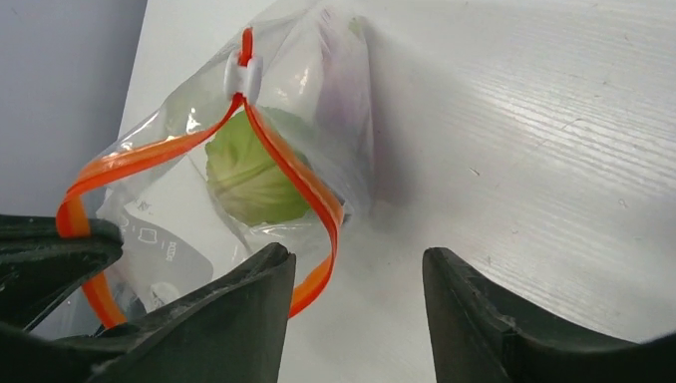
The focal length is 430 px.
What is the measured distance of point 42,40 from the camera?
1.826ft

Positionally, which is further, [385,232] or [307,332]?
[307,332]

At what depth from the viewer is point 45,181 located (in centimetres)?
62.3

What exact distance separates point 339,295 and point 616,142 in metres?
0.246

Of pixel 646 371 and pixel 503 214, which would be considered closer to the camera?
pixel 646 371

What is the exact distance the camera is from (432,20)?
331 mm

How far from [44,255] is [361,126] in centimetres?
22.5

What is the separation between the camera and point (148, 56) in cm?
58.6

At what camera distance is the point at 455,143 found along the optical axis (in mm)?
318

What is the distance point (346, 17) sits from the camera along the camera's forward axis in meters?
0.376

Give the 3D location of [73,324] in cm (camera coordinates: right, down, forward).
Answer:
(-38.8, 19.6, 64.6)

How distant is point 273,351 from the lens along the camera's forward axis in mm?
127

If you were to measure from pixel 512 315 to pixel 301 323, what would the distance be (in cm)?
35.0

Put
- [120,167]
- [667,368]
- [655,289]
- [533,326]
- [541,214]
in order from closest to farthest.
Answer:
1. [667,368]
2. [533,326]
3. [120,167]
4. [655,289]
5. [541,214]

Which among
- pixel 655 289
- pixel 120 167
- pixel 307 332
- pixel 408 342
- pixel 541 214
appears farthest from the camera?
pixel 307 332

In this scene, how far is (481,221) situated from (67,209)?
247 millimetres

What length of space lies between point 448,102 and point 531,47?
6.8cm

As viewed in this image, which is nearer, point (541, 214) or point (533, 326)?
point (533, 326)

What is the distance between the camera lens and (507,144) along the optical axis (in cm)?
29.4

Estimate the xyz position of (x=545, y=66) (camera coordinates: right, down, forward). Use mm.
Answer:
(139, -83, 279)

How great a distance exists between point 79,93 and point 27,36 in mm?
89

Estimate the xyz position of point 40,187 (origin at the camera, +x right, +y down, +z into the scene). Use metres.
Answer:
(-0.415, -0.006, 0.622)

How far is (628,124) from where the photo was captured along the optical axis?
0.815ft
